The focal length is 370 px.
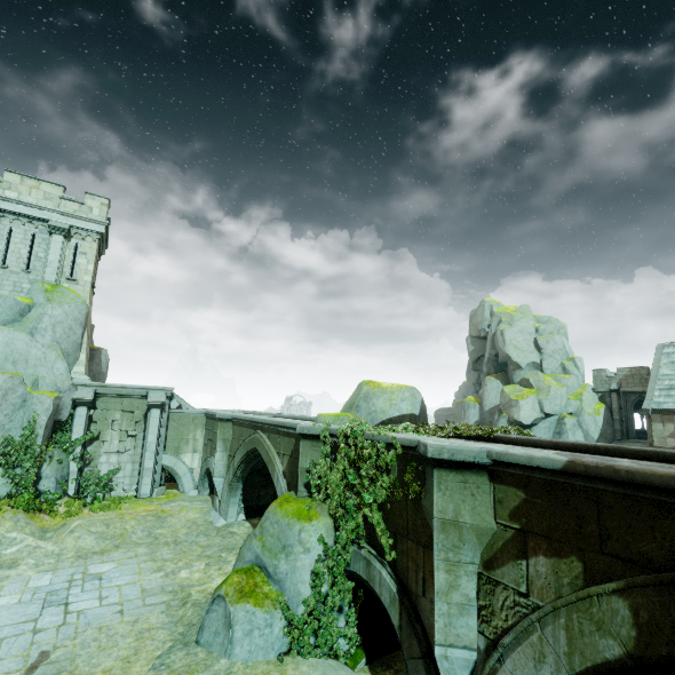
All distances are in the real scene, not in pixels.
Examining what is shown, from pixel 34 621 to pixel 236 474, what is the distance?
806 centimetres

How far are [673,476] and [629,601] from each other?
59.0 inches

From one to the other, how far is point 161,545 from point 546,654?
1400cm

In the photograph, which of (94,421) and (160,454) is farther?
(160,454)

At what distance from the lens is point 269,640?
7760 mm

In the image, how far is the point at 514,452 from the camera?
541 centimetres

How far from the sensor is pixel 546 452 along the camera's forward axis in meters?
5.39

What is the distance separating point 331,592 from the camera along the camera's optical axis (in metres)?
8.05

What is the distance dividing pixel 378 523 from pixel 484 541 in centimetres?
253

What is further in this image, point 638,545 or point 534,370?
point 534,370

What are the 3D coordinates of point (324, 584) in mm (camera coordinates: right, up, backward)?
(-302, -5678, -8295)

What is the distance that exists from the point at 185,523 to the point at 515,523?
52.3ft

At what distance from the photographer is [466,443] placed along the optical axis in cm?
640

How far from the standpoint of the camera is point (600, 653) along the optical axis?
13.7 feet

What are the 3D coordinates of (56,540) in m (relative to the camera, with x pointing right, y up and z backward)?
(-10.36, -7.52, -13.33)

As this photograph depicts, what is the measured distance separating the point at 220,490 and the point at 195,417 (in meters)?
6.21

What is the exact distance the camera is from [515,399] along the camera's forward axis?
3585 centimetres

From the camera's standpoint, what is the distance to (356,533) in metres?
8.27

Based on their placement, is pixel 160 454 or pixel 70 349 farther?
pixel 160 454

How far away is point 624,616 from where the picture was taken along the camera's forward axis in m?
4.05

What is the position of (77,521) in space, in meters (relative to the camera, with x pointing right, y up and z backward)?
(-10.71, -7.60, -14.90)

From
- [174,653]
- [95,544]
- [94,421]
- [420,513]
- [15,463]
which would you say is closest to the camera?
[420,513]

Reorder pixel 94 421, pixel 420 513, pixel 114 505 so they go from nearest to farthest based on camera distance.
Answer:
1. pixel 420 513
2. pixel 114 505
3. pixel 94 421
